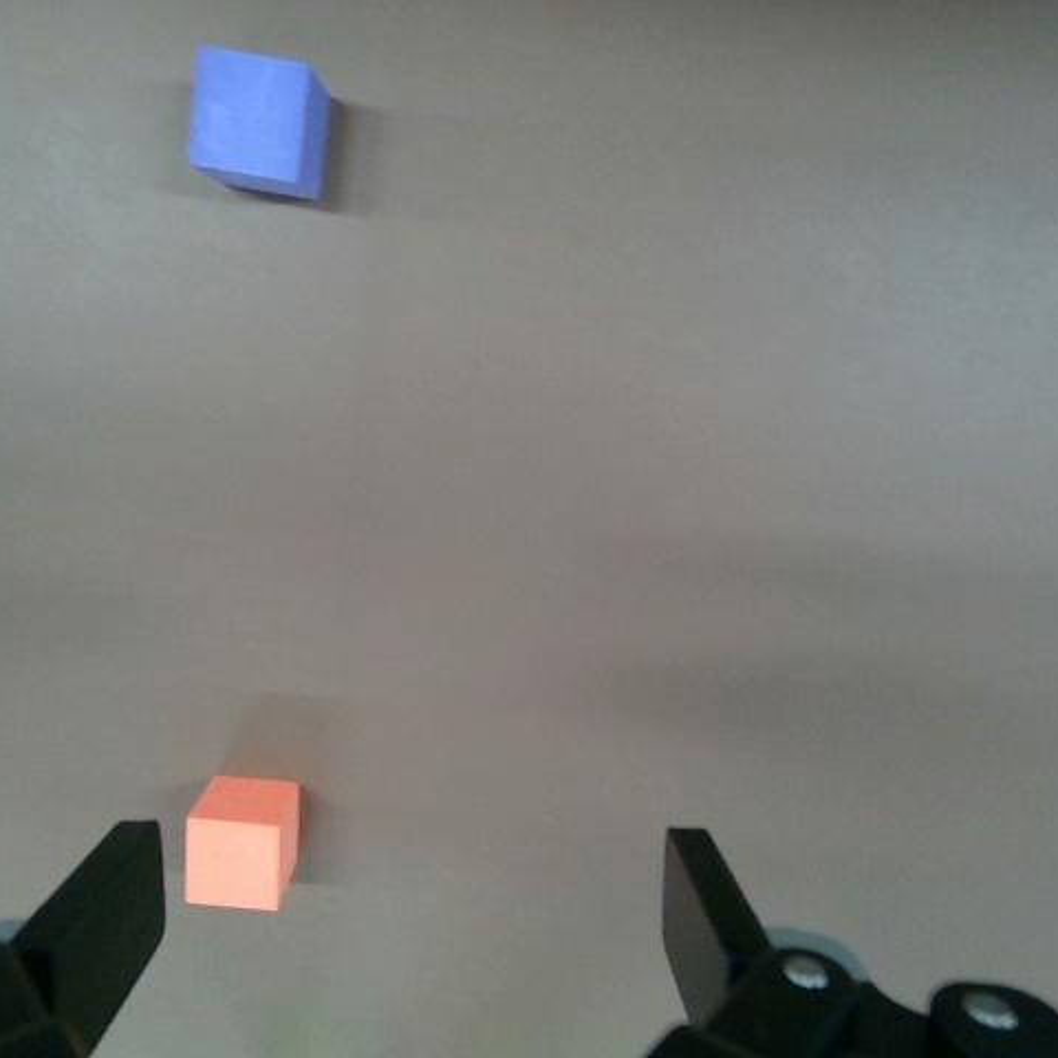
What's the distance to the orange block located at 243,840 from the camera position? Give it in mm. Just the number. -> 551
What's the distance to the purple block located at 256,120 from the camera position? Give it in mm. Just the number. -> 455
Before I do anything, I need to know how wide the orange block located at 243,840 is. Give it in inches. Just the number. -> 3.1
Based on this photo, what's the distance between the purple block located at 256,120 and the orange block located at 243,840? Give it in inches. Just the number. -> 17.1
